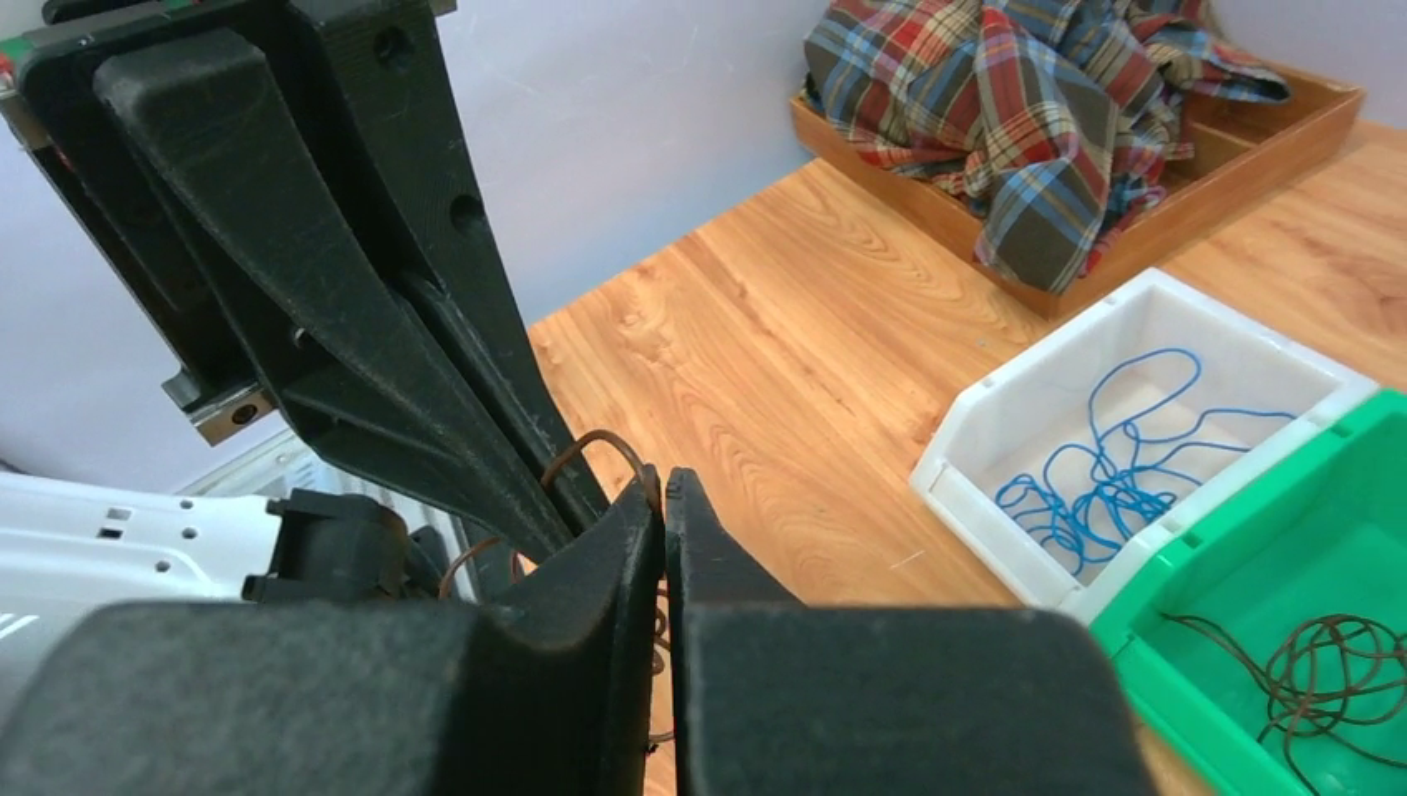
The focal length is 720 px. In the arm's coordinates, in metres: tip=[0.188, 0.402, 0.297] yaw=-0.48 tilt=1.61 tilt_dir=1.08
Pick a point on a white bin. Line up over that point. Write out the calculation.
White bin: pixel (1017, 413)
Where the gripper would land: below the picture
Error right in the picture ≈ 0.135 m
Error up in the picture ≈ 0.184 m
Picture right, in the arm's axes = (cos(yaw), sin(yaw)) = (cos(-0.48), sin(-0.48)) = (0.887, -0.462)
Picture up, in the arm's axes = (-sin(yaw), cos(yaw)) = (0.462, 0.887)
Move = error right · picture right + error up · picture up = 0.135 · (0.887, -0.462) + 0.184 · (0.462, 0.887) = (0.205, 0.101) m
Target = tip + move = (0.188, 0.402) + (0.205, 0.101) = (0.393, 0.503) m
Distance to move = √(0.205² + 0.101²) = 0.229 m
Lined up before moving (within 0.02 m)? 0.229 ≥ 0.02, so no
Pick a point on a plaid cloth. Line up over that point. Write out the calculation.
Plaid cloth: pixel (1004, 98)
Where the gripper would land: below the picture
Error right in the picture ≈ 0.173 m
Error up in the picture ≈ 0.357 m
Picture right, in the arm's axes = (cos(yaw), sin(yaw)) = (cos(-0.48), sin(-0.48)) = (0.887, -0.462)
Picture up, in the arm's axes = (-sin(yaw), cos(yaw)) = (0.462, 0.887)
Move = error right · picture right + error up · picture up = 0.173 · (0.887, -0.462) + 0.357 · (0.462, 0.887) = (0.318, 0.237) m
Target = tip + move = (0.188, 0.402) + (0.318, 0.237) = (0.506, 0.639) m
Distance to move = √(0.318² + 0.237²) = 0.397 m
Lined up before moving (within 0.02 m)? 0.397 ≥ 0.02, so no
